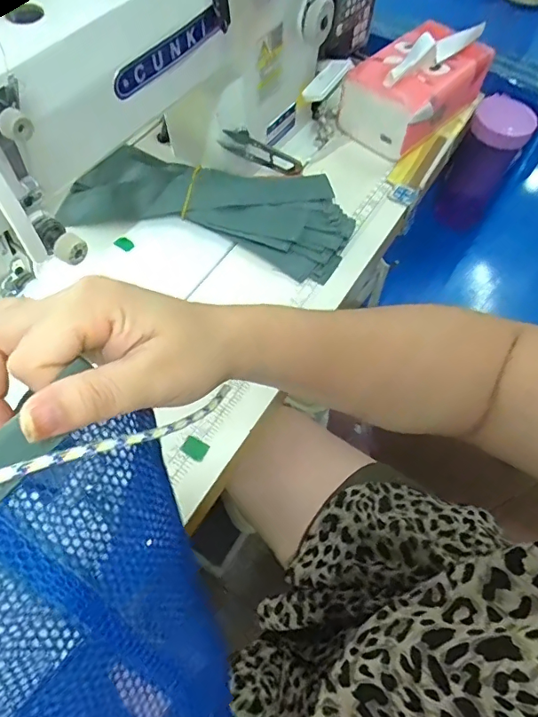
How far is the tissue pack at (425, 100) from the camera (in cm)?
59.1
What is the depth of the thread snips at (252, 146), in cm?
52.6
